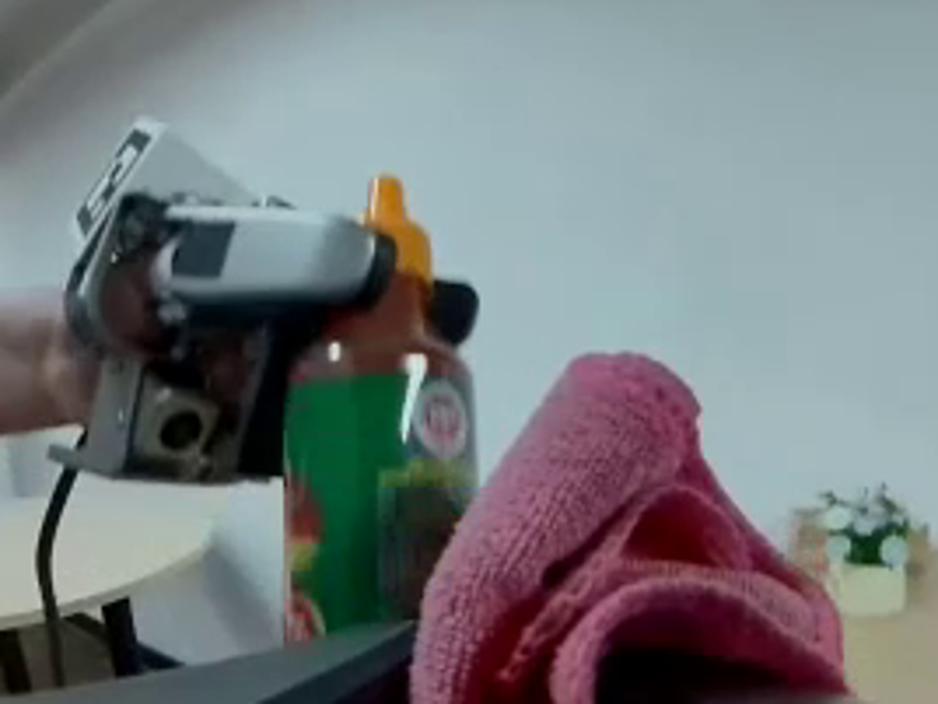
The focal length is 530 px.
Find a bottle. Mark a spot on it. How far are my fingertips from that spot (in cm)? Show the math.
Where the fingertips would meet: pixel (451, 614), depth ≈ 10.7 cm
Bottle: pixel (383, 453), depth ≈ 12.1 cm
Forward = object depth - fingertip depth = 12.1 - 10.7 = 1.4 cm
Right of the fingertips ≈ -1.7 cm
Down from the fingertips ≈ -3.2 cm
Straight-line distance = √(forward² + right² + down²) = √(1.4² + (-1.7)² + (-3.2)²) = 3.9 cm
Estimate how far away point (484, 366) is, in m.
1.118
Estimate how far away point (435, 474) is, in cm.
12.5
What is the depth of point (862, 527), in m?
0.603
